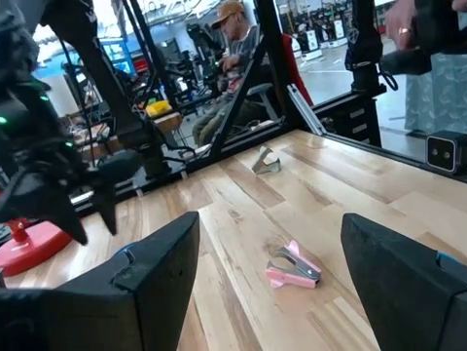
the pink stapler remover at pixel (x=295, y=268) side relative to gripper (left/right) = right
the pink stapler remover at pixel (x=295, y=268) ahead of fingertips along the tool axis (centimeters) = 18.4
